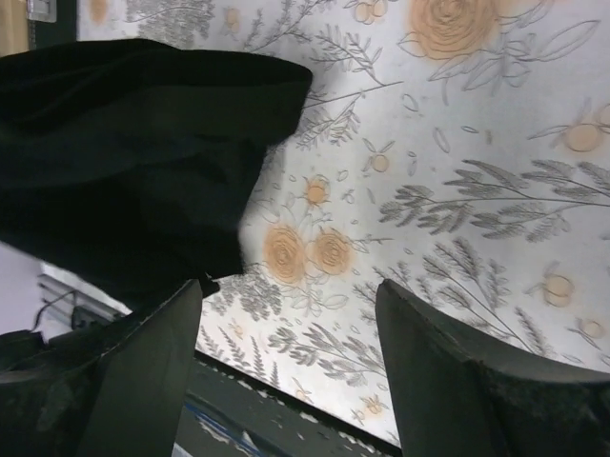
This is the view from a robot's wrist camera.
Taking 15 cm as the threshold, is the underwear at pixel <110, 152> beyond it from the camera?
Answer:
yes
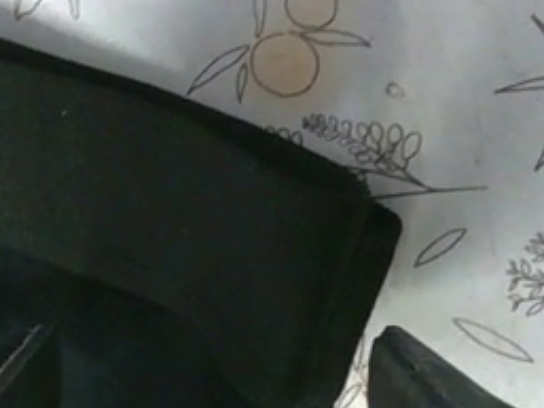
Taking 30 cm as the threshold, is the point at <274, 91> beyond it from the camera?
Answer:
no
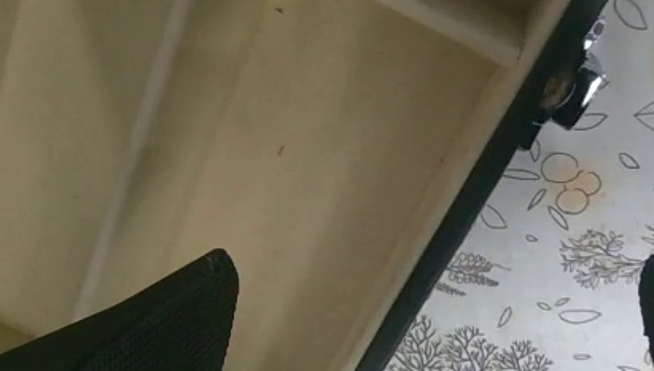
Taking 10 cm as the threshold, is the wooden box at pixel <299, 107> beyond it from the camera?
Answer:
yes
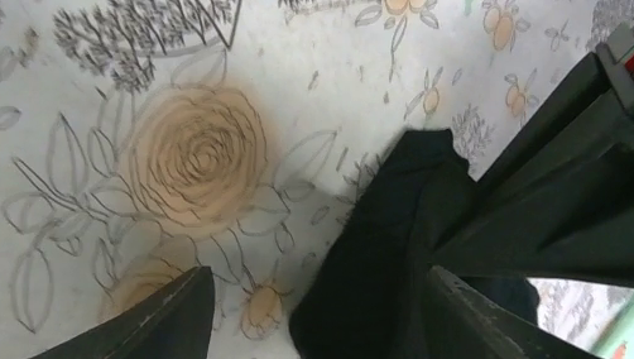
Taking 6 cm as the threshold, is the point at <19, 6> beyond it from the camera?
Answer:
yes
